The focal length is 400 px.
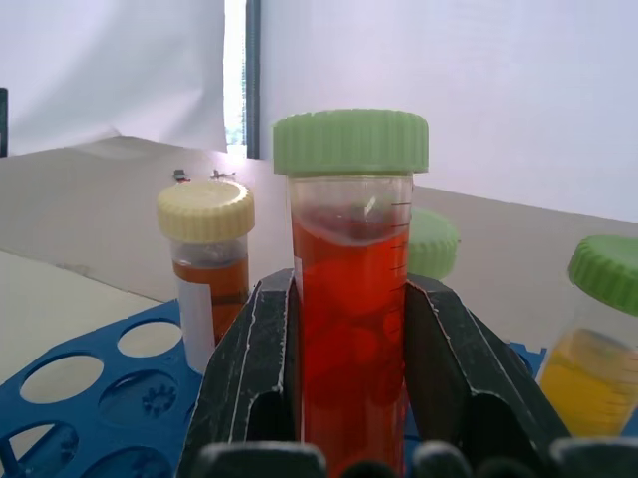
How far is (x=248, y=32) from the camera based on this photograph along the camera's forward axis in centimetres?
85.8

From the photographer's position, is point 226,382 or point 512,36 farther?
point 512,36

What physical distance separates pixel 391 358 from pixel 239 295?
0.08 m

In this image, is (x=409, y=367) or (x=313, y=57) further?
(x=313, y=57)

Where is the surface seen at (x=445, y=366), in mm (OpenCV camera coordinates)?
(22, 21, 65)

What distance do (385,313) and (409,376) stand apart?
1.9 centimetres

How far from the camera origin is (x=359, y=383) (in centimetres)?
8.4

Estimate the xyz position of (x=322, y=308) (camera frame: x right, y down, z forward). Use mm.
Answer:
(2, 14, 82)

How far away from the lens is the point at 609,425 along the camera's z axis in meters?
0.12

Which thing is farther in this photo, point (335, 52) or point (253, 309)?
point (335, 52)

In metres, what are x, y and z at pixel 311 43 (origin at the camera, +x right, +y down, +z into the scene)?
(-0.004, -0.416, 0.833)

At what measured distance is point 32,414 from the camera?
11.7 cm

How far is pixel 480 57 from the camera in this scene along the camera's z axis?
716 mm

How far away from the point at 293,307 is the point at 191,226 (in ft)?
0.22

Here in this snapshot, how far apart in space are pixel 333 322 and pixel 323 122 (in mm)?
39

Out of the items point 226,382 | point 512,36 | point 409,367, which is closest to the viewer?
point 226,382

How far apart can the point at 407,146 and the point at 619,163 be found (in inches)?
31.72

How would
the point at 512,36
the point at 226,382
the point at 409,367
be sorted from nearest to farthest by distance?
the point at 226,382 < the point at 409,367 < the point at 512,36

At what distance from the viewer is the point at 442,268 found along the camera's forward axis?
12.2cm

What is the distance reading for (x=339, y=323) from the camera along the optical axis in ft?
0.26

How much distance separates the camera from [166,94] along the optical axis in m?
0.89

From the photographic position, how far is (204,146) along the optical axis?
0.92 m

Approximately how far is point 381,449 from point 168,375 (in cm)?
8.4
